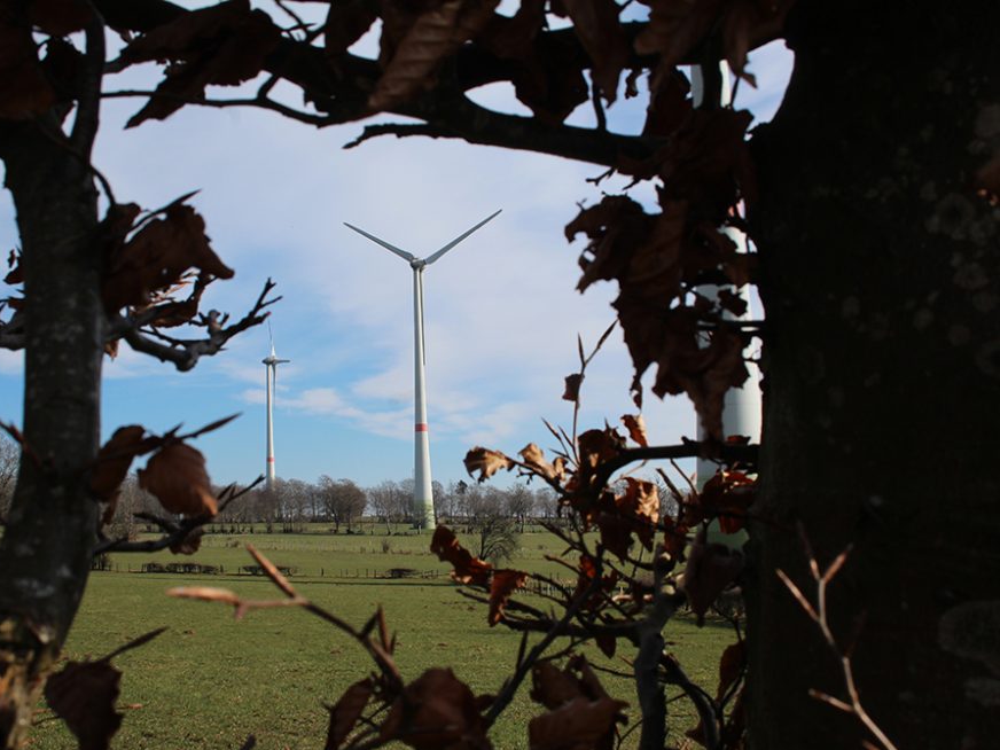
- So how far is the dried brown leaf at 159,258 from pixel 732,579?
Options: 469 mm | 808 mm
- 469 mm
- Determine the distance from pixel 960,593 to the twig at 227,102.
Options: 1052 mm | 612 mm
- 612 mm
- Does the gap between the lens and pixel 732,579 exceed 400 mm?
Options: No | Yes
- Yes
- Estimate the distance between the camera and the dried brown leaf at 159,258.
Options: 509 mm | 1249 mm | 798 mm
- 798 mm
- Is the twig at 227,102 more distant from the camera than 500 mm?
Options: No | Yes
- Yes
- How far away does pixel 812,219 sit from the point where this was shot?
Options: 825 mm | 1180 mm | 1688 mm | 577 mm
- 825 mm
